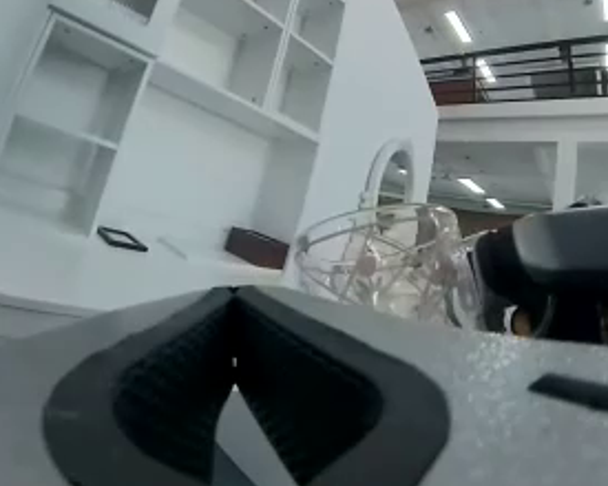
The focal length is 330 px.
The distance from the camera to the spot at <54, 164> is 0.794 metres.
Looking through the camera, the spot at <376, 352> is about 0.079 metres away.
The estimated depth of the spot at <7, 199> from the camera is 0.710 metres.
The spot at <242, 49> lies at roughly 1.096 metres from the camera.
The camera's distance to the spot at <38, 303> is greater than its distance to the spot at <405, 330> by 0.298 metres.
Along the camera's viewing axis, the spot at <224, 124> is 1.183 metres out.
